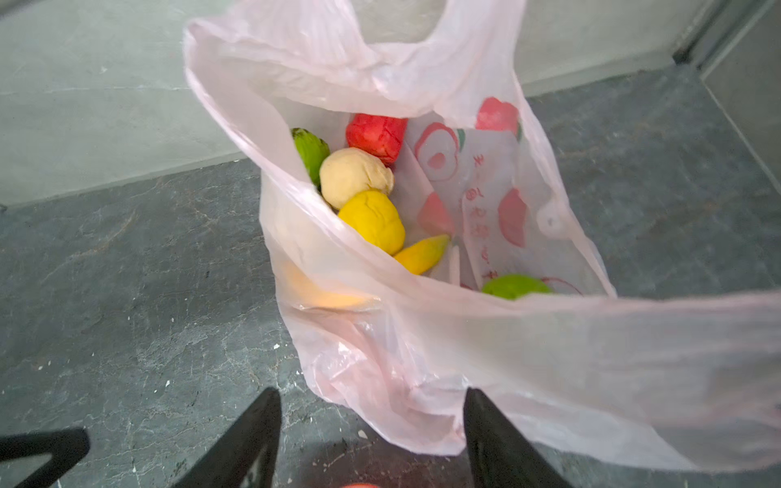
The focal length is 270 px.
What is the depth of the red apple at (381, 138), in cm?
32.7
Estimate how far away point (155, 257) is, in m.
0.391
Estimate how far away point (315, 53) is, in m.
0.149
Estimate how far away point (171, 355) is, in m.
0.327
